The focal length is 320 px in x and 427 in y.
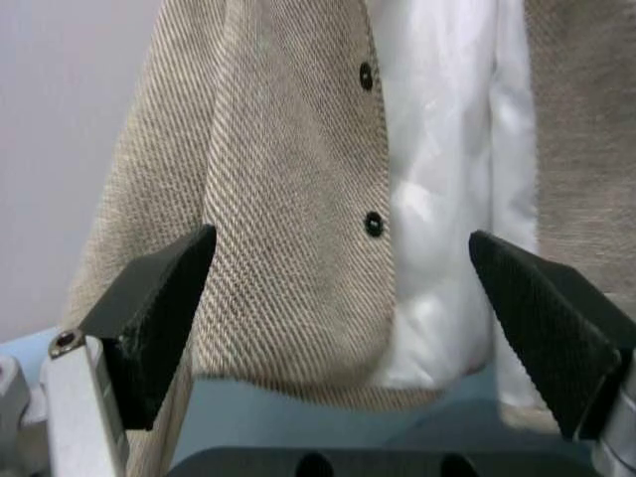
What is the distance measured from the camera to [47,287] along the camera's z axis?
58.3cm

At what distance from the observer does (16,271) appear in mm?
574

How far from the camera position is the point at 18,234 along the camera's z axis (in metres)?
0.569
